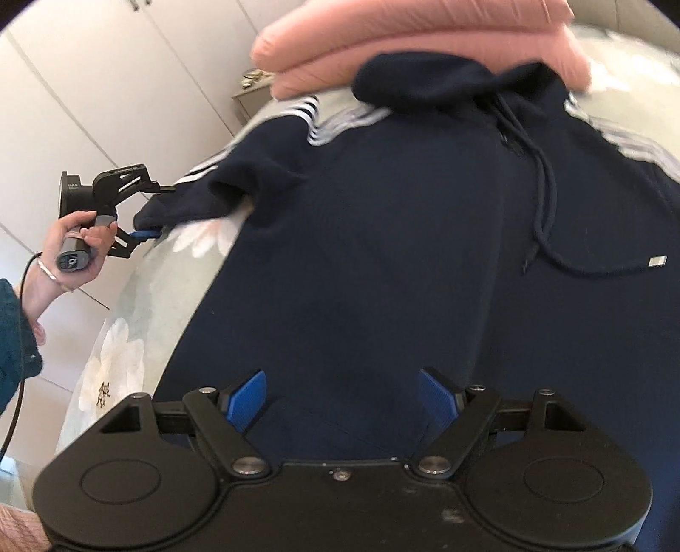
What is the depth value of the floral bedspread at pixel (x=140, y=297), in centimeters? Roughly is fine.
Around 39 cm

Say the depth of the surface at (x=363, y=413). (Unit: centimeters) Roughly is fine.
Around 21 cm

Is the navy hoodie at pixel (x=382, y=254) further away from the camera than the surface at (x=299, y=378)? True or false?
True

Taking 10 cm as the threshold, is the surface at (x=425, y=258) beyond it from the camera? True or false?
True

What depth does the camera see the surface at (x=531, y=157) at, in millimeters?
Around 289 mm

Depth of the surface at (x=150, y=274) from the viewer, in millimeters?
Around 410 mm

